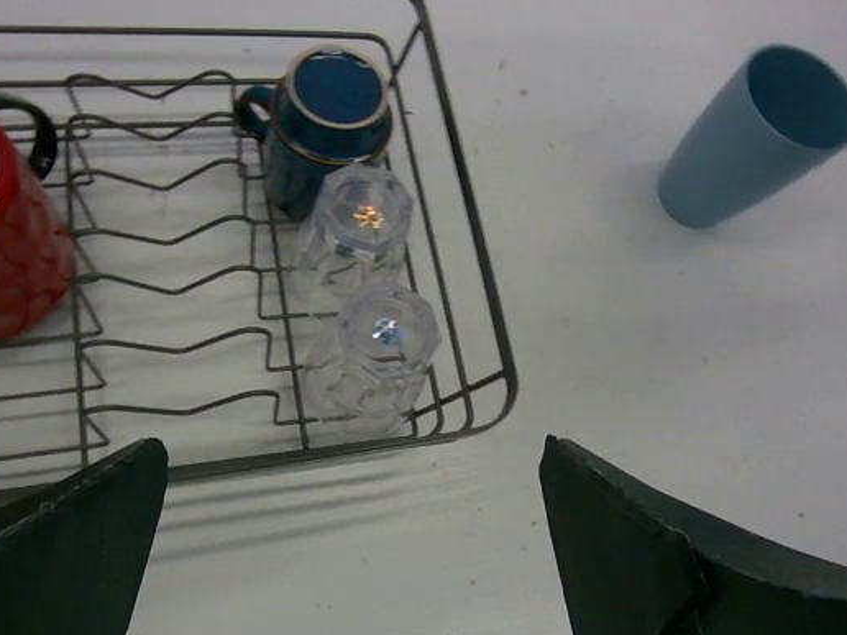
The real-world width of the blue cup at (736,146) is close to 6.9 centimeters.
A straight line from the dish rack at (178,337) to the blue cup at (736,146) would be 35.0 centimeters long.
